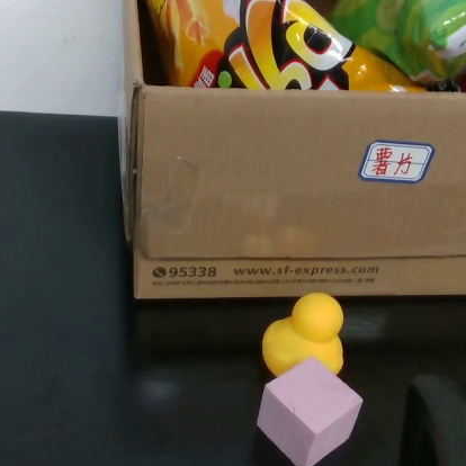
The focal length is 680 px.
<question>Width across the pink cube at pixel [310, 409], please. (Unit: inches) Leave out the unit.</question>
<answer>2.0</answer>
